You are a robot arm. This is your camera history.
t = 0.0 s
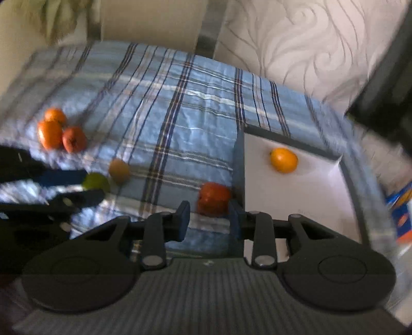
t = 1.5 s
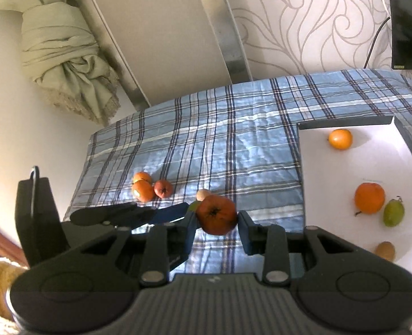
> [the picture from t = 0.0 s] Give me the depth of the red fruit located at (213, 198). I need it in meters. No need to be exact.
approx. 0.17 m
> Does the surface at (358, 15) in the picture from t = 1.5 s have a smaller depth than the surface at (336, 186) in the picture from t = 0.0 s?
no
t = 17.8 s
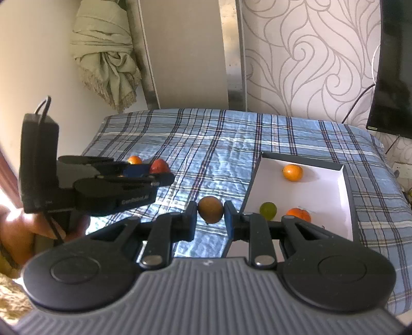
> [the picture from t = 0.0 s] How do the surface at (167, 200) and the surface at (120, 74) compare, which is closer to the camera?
the surface at (167, 200)
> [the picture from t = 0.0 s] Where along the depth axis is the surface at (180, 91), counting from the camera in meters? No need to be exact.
approx. 0.31 m
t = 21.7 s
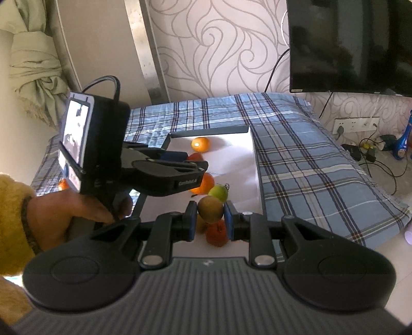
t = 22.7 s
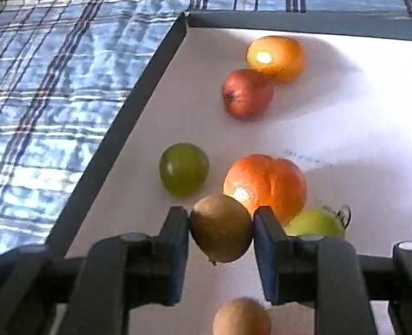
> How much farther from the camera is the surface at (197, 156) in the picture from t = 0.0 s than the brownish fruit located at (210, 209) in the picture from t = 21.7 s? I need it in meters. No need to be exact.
0.10 m
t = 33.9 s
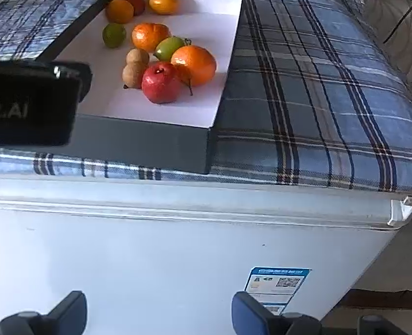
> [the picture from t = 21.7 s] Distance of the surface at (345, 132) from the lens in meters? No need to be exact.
approx. 0.79 m
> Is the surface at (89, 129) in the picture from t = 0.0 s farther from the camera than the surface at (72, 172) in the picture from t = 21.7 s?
yes
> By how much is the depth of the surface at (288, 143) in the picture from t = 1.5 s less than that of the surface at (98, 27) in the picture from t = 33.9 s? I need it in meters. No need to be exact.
0.08 m
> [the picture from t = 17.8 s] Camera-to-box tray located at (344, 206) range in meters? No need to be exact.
approx. 0.25 m
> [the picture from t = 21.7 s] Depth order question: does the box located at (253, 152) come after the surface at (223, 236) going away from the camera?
yes
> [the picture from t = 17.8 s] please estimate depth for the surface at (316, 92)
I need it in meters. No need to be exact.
approx. 0.56 m
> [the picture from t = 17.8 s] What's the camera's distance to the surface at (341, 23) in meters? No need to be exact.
approx. 0.38 m
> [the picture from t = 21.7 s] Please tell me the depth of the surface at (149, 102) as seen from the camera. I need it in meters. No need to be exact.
approx. 0.67 m
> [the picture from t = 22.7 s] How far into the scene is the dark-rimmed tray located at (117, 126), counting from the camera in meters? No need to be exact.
approx. 0.25 m
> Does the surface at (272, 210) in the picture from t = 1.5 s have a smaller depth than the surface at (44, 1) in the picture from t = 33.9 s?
yes
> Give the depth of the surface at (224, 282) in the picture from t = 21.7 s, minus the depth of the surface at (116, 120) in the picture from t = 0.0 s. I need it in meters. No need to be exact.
-0.19 m
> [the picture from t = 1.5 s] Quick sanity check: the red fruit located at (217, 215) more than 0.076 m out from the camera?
yes
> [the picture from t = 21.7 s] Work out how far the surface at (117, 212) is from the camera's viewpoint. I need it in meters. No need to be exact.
approx. 0.17 m
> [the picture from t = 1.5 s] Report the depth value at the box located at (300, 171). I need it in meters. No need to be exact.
approx. 0.28 m
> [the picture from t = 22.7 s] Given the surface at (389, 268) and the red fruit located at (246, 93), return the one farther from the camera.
the red fruit located at (246, 93)
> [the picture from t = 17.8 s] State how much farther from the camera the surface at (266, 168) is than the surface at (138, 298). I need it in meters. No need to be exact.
approx. 0.32 m
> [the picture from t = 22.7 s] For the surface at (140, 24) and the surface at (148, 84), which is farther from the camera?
the surface at (140, 24)
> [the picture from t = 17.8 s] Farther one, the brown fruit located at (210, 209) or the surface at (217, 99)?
the surface at (217, 99)
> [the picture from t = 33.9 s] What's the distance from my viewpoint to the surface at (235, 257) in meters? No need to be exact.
approx. 0.35 m
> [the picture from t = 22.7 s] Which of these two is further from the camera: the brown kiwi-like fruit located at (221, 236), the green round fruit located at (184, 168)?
the green round fruit
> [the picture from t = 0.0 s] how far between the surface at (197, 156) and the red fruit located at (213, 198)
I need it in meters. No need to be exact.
approx. 0.07 m
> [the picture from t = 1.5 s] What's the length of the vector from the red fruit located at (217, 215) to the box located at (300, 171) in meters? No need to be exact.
approx. 0.19 m
